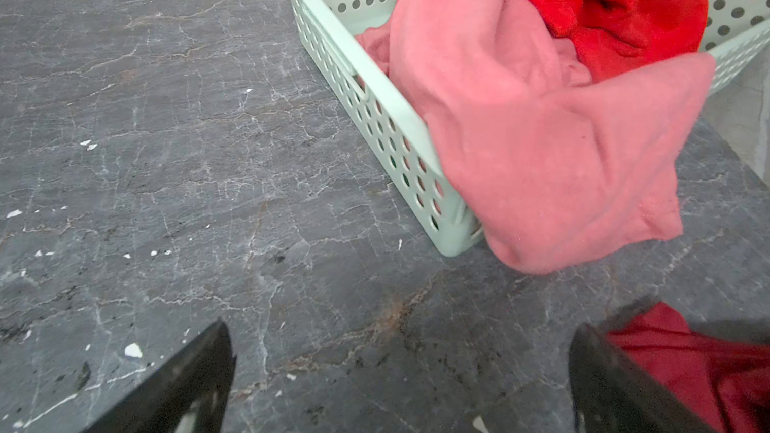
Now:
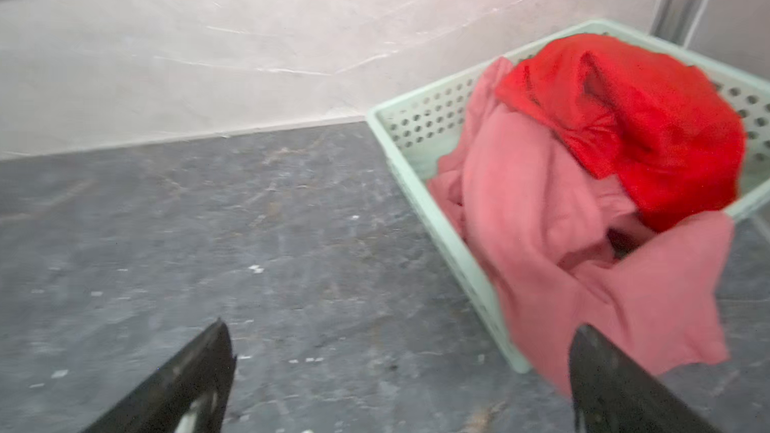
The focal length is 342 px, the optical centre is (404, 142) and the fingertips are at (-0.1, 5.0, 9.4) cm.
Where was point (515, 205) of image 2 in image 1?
[461, 26]
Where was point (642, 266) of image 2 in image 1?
[624, 90]
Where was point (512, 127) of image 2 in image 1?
out of view
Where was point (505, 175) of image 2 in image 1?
[451, 0]
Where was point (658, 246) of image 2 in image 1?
[643, 74]
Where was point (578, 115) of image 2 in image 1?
out of view
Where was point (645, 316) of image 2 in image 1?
[624, 151]
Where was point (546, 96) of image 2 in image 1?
out of view
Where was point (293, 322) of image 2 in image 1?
[136, 208]
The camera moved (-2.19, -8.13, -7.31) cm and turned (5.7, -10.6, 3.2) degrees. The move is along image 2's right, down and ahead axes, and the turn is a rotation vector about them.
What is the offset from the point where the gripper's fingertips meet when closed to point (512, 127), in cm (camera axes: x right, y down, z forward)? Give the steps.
In image 1: out of view, so can't triangulate
Estimated depth ≈ 30.9 cm
Right of the camera = (x - centre x) · depth / focal length = (512 - 404) · 30.9 / 342 = 9.8 cm
Down from the camera = (y - centre y) · depth / focal length = (127 - 142) · 30.9 / 342 = -1.4 cm
Offset = (right, down, depth) - fingertips = (9.8, -1.4, 30.9) - (-0.1, 5.0, 9.4) = (9.9, -6.4, 21.5) cm
Between the fingers? no
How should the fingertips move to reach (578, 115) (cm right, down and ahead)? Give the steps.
In image 1: out of view, so can't triangulate
Estimated depth ≈ 27.8 cm
Right of the camera ≈ 14.1 cm
Down from the camera ≈ -2.0 cm
Offset = (right, down, depth) - fingertips = (14.1, -2.0, 27.8) - (-0.1, 5.0, 9.4) = (14.2, -7.0, 18.4) cm
Between the fingers? no
